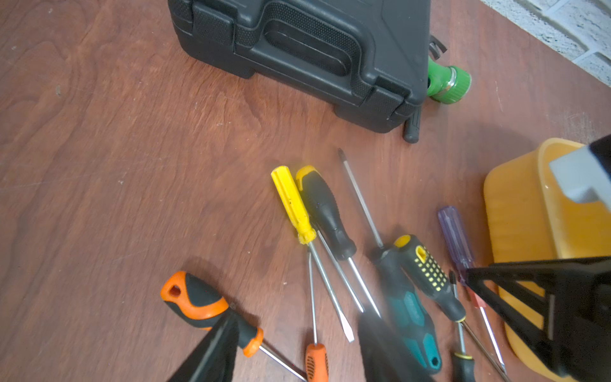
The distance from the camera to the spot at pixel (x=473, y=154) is 29 cm.
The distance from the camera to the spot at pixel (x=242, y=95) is 22 cm.
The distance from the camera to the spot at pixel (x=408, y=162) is 26 cm.
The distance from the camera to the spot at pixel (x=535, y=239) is 22 cm.
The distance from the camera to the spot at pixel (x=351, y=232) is 22 cm.
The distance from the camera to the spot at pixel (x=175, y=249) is 17 cm.
